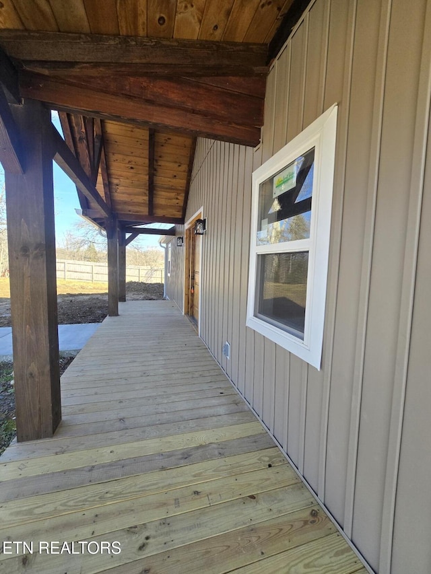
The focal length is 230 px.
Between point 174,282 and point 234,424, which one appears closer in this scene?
point 234,424

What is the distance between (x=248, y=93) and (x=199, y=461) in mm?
2835

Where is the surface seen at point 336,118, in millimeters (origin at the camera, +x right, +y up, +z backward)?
(628, 874, -1210)

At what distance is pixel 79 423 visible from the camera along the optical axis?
6.19 ft

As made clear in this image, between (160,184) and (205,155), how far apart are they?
71.5 inches

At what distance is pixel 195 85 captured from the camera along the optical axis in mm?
1824

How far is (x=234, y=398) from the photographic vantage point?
2.35 m

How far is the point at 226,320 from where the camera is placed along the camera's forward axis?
2859 mm

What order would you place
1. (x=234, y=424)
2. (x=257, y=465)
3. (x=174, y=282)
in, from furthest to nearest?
(x=174, y=282) > (x=234, y=424) > (x=257, y=465)

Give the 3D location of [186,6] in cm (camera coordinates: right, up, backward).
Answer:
(-17, 161, -134)

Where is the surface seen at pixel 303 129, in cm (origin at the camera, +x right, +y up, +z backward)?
(55, 99, -147)

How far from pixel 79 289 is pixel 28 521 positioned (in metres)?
12.6

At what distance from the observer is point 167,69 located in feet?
5.46

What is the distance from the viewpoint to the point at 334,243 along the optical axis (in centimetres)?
124

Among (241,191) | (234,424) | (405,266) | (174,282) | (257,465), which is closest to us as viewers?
(405,266)

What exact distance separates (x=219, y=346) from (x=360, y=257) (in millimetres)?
2302

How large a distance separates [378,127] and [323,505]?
6.27 ft

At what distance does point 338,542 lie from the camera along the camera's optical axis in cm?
112

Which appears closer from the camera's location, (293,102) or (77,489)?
(77,489)

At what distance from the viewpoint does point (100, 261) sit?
17219 mm

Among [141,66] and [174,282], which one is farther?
[174,282]

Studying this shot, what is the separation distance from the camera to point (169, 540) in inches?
43.5

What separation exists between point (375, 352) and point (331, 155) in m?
1.02
